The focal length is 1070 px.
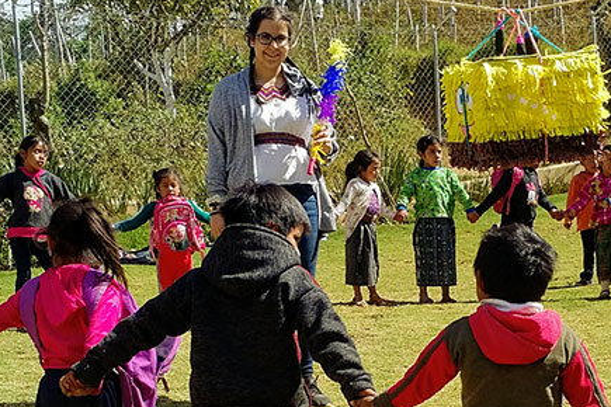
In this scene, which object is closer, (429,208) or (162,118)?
(429,208)

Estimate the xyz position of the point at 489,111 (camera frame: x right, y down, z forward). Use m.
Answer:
(0.83, -0.42, 4.81)

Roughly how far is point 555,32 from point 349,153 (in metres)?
11.3

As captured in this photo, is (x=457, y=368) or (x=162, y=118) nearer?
(x=457, y=368)

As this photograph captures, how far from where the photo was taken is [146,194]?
12.8 meters

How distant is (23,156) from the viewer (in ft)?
28.1

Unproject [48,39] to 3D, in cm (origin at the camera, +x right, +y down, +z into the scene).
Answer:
(-306, -195, 1291)

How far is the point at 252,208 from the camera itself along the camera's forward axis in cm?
335

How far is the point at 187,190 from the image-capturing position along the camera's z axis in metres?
13.1

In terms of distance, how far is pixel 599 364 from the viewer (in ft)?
21.5

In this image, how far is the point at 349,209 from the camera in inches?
387

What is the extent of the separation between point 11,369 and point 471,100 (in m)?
3.94

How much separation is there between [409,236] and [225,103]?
8747mm

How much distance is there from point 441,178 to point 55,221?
6.26 m

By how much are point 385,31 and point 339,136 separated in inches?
70.6

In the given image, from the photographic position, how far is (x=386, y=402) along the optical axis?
310cm

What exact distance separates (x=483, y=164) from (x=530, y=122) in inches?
13.0

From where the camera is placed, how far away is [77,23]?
40.2ft

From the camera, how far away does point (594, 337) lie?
24.4 feet

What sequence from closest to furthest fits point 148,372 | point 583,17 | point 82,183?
1. point 148,372
2. point 82,183
3. point 583,17

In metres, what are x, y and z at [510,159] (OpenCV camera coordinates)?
(0.95, -0.21, 4.92)

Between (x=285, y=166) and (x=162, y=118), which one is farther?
(x=162, y=118)

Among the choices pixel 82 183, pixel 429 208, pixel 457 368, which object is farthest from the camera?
pixel 82 183
